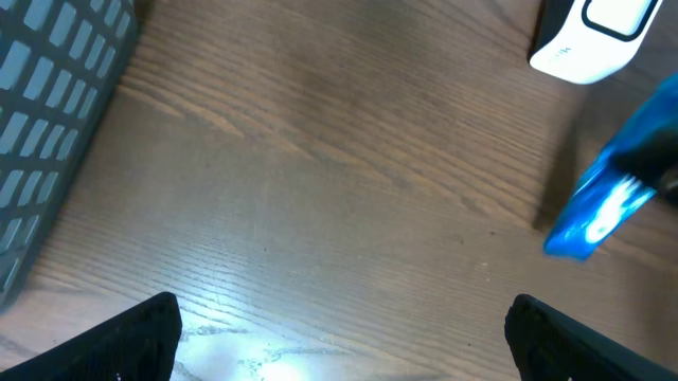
Measured against the claw, the grey basket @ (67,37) lies left.
Measured along the approach axis, the fingertips are short of the grey basket by 16.7 cm.
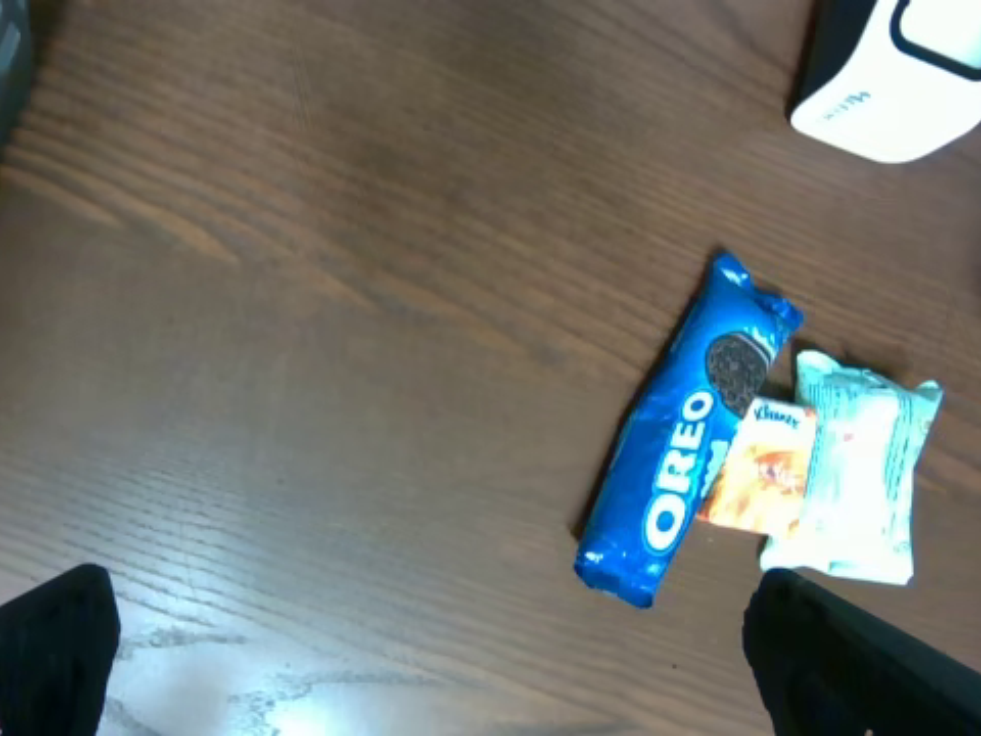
Measured against the claw, the white scanner lies right.
Measured along the approach axis, the fingertips are short of the white scanner by 30.5 cm.
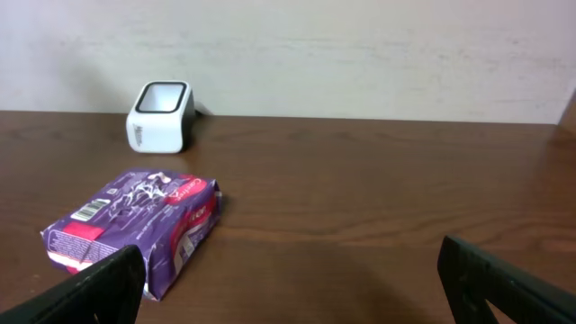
Measured against the claw, the purple pack lies left.
Measured along the approach axis, the fingertips are short of the purple pack by 15.6 cm.
